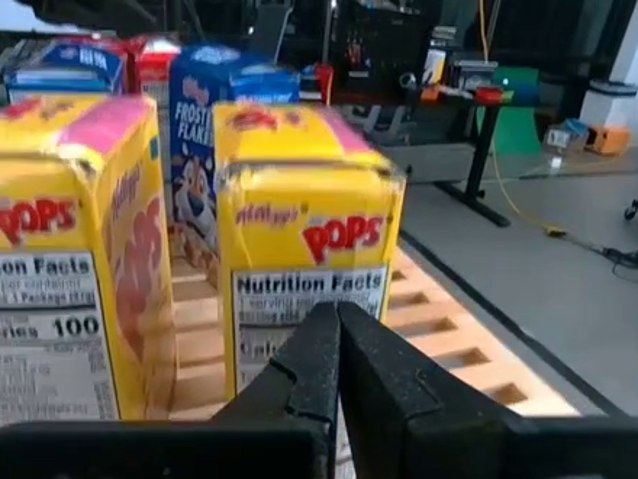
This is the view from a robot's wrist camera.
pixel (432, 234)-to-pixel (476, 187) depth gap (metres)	0.4
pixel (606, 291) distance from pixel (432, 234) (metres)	0.9
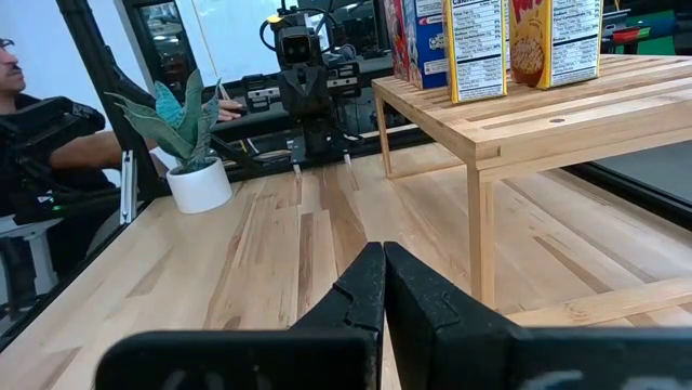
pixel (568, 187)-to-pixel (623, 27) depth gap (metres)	2.1
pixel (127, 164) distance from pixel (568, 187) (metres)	0.8
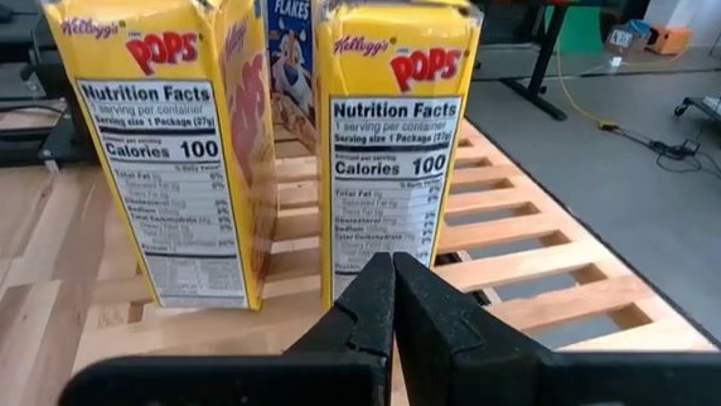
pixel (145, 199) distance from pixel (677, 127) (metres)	3.7
